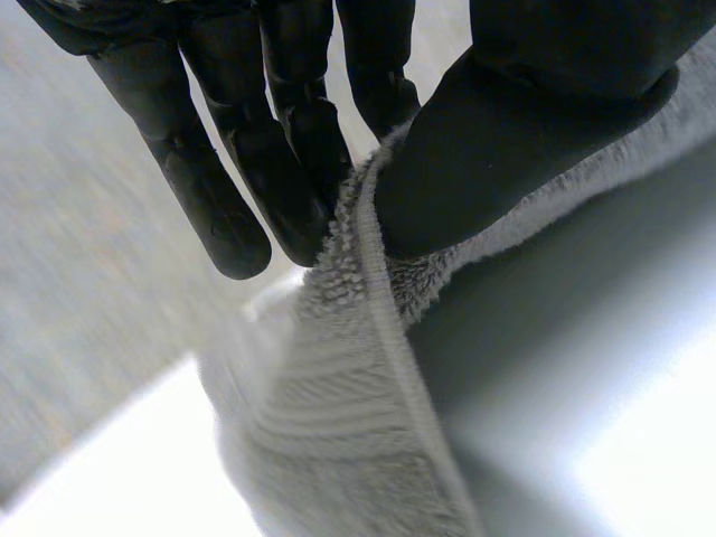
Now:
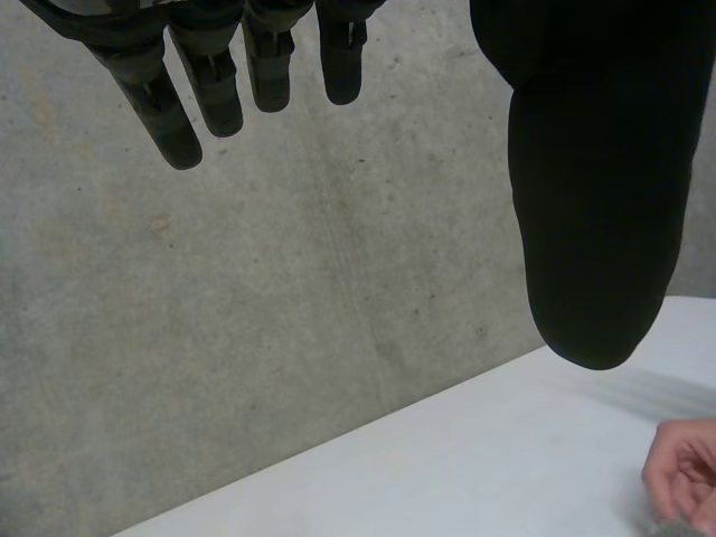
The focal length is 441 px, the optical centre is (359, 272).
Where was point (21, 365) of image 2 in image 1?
out of view
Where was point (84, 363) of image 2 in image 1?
out of view
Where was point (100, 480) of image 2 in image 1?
[55, 377]
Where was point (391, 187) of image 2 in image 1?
out of view
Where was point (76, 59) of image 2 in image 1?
out of view
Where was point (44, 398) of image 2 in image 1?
out of view
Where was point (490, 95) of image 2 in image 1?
out of view
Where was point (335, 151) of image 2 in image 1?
out of view
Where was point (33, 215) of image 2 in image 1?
out of view
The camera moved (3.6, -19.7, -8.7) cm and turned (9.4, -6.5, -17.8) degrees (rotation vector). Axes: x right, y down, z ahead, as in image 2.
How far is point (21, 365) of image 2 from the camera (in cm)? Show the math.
Match in image 1: out of view, so can't triangulate
Depth by eye ≈ 59.1 cm
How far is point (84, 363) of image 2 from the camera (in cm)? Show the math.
Match in image 1: out of view, so can't triangulate
Depth by eye ≈ 61.4 cm
